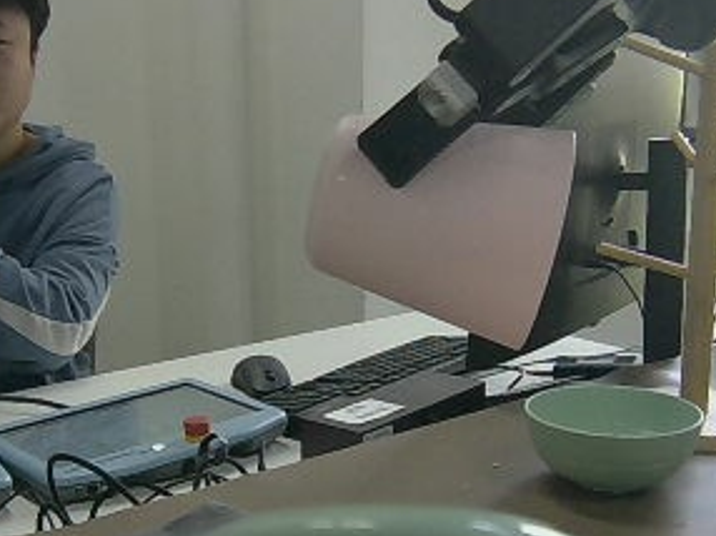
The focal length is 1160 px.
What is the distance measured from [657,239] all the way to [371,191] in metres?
0.955

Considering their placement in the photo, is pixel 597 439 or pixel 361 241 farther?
pixel 597 439

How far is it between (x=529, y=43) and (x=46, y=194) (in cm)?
132.5

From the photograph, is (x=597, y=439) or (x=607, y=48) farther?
(x=597, y=439)

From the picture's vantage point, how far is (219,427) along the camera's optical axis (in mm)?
1264

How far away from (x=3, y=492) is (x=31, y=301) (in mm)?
378

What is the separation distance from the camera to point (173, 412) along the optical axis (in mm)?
1329

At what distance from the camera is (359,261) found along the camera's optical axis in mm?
407

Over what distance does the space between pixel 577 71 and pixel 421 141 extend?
0.193 ft

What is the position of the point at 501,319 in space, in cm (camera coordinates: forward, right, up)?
(39.9, 4.9, -1.8)

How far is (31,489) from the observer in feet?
3.735

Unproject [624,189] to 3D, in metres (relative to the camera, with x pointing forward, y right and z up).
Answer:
(1.324, 0.295, 0.086)

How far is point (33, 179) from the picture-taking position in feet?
5.317

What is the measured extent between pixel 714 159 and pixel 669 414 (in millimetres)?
220

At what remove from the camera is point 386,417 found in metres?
1.215

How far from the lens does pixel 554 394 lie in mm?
964

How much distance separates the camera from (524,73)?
1.263ft

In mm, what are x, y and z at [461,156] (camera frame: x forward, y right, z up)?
(395, 34, 37)

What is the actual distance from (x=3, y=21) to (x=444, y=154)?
49.17 inches

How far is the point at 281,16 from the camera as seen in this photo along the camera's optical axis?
268.4 cm
